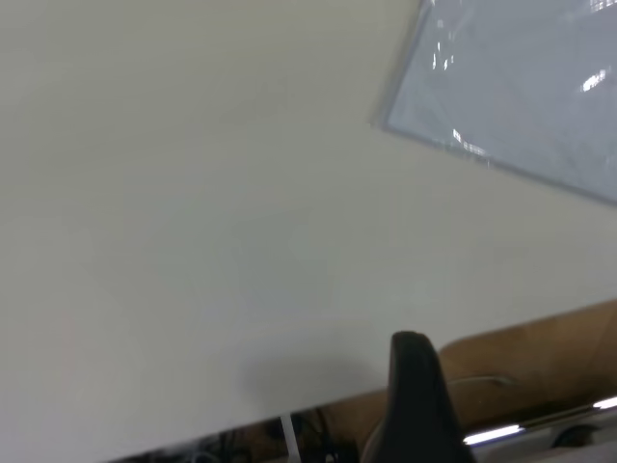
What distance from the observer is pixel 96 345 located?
54.3 cm

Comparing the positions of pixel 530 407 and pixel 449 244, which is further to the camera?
pixel 530 407

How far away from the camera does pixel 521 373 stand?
129.6cm

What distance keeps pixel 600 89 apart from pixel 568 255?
0.526 feet

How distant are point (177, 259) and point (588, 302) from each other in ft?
1.233

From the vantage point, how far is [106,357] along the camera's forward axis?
54.1 cm

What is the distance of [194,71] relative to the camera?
57.6 cm

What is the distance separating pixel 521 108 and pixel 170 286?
368 millimetres

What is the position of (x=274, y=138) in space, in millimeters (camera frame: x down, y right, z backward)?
(-96, -39, -565)

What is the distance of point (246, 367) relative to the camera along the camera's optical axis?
0.536 metres

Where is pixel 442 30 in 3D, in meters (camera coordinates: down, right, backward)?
(-0.199, 0.122, -0.567)

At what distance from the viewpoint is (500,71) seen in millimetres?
562

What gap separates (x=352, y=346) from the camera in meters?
0.535

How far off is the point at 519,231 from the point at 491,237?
0.026m

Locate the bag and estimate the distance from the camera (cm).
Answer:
[521,87], 56.0 cm

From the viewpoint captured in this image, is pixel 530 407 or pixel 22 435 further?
pixel 530 407

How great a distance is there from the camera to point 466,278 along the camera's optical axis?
21.33 inches
